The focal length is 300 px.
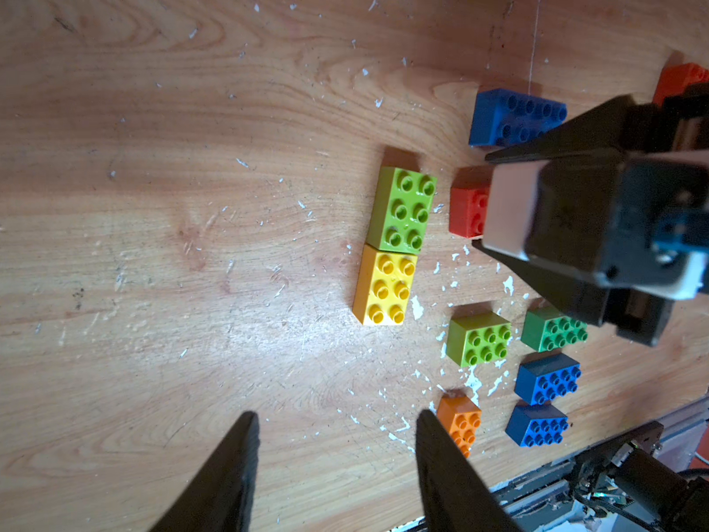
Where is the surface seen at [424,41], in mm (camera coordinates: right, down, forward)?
(43, -131, 184)

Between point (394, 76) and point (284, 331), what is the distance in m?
0.168

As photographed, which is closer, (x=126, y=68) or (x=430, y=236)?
(x=126, y=68)

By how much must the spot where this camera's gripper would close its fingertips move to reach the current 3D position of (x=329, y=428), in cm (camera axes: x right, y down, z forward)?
(-1.5, 7.4, 14.4)

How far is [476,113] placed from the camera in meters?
0.210

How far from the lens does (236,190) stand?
163 millimetres

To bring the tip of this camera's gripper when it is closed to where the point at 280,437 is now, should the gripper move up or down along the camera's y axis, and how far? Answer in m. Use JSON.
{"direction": "down", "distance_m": 0.072}

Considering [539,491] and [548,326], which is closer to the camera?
[548,326]

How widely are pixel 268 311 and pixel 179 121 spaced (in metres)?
0.112

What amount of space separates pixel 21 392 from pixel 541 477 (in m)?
0.538

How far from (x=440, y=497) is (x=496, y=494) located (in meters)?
0.396

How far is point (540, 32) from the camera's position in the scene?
21.8 centimetres

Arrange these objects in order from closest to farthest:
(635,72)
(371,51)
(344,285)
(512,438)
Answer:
(371,51) < (344,285) < (635,72) < (512,438)

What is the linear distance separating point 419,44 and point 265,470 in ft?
0.974

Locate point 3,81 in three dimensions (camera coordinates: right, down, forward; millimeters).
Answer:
(-147, -72, 113)

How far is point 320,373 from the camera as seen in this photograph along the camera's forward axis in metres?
0.222

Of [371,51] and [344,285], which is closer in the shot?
[371,51]

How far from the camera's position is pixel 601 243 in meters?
0.107

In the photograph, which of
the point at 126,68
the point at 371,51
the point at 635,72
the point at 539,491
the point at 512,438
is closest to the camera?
the point at 126,68

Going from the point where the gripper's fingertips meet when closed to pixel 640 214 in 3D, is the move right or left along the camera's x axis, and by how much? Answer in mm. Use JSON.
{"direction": "right", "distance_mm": 101}

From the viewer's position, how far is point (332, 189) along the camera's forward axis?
186mm

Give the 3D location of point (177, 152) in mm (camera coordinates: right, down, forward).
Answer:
(-92, -55, 146)

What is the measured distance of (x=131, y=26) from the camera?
0.125m

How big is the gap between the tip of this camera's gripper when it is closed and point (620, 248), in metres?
0.110

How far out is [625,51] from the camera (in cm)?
25.8

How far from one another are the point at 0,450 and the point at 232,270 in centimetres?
15.0

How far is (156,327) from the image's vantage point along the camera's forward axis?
0.166m
